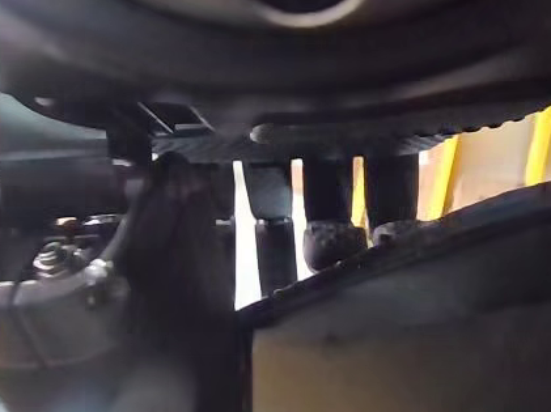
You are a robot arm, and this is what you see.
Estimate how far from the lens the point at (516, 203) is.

around 7.4 cm

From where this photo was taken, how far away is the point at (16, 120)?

around 6.1 cm

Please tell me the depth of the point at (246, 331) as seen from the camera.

around 8.2 cm

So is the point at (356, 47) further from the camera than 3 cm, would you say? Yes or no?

yes

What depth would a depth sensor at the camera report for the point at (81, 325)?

around 4.9 cm

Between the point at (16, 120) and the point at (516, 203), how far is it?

around 8.6 cm

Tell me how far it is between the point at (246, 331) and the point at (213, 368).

around 1.6 cm

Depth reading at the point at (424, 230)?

around 7.9 cm

